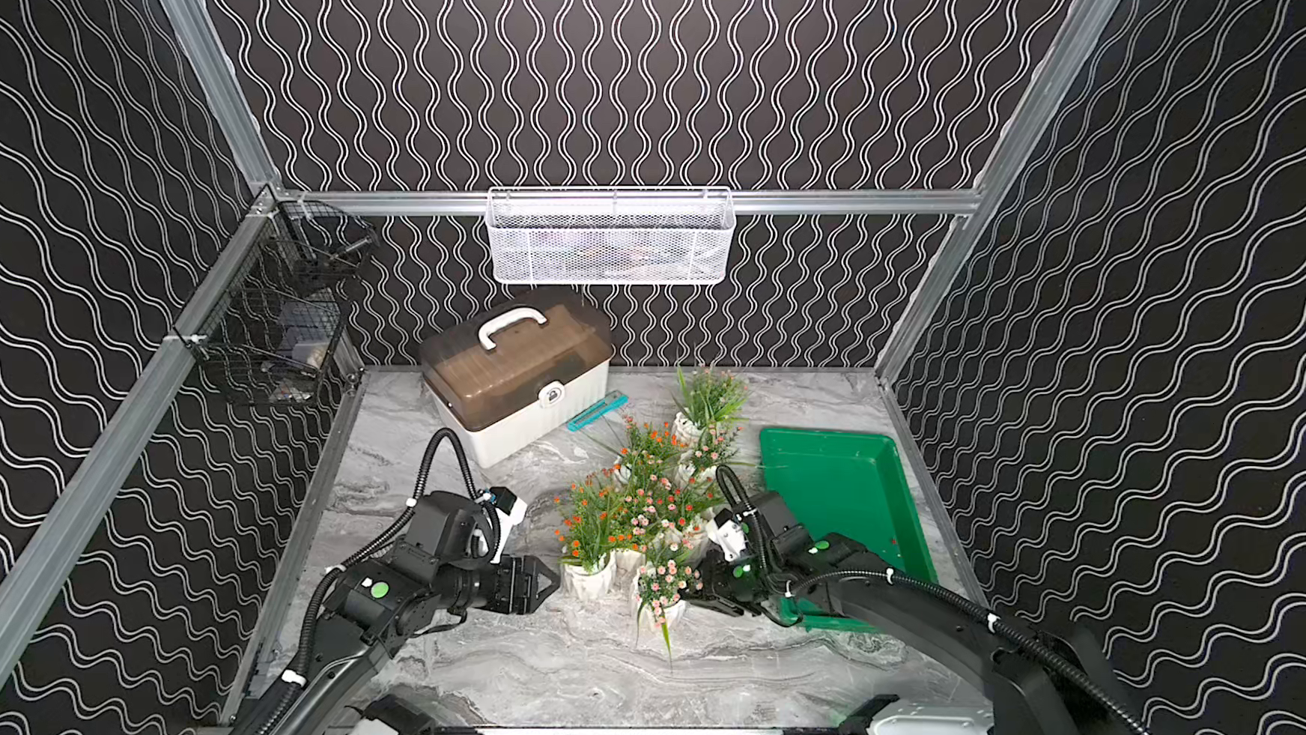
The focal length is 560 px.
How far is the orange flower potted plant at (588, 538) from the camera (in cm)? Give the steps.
Edge pixels: (588, 476), (588, 599)
Real size ≈ 19.1 cm
Size in pixels = 599 - 476 = 123 px
Distance = focal length · real size / size in pixels = 560 · 19.1 / 123 = 87.0 cm
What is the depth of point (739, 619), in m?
0.888
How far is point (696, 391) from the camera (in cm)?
103.1
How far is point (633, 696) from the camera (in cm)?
81.7
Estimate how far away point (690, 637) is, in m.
0.867
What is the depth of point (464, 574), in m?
0.618
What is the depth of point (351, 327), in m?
1.178
